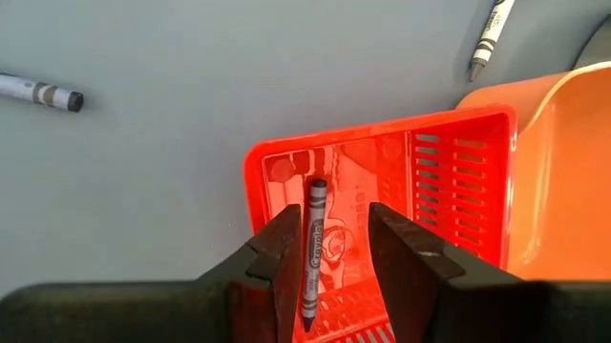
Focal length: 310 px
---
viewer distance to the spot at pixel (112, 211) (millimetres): 141
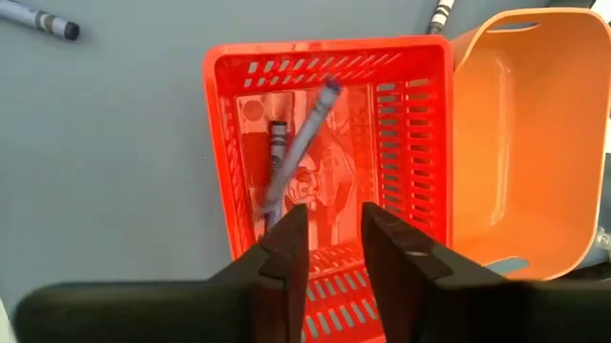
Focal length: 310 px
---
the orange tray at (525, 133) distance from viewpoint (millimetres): 223
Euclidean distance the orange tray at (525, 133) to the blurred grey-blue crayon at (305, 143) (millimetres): 167
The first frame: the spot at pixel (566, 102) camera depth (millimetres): 195
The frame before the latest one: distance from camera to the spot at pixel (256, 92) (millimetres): 150
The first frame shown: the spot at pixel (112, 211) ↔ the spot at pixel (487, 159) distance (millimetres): 172
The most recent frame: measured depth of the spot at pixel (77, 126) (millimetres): 156
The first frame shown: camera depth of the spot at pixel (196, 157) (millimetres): 148
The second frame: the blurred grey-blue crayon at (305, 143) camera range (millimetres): 176
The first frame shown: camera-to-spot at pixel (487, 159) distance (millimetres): 138
